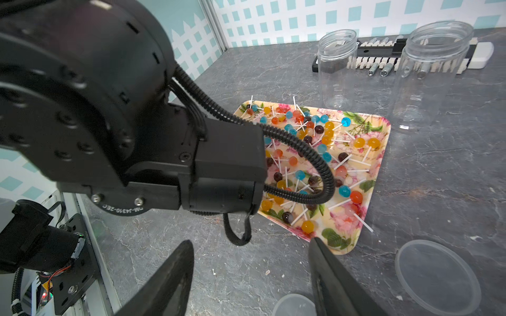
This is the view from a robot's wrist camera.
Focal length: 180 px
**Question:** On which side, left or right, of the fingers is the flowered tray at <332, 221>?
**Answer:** right

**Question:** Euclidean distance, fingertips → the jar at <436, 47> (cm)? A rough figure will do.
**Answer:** 28

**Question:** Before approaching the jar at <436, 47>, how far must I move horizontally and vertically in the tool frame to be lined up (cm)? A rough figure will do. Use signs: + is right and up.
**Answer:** 21, 10

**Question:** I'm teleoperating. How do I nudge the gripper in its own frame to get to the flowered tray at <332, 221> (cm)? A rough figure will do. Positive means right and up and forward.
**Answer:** 11, -8, 10

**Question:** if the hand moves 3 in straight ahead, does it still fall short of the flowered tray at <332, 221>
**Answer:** Yes

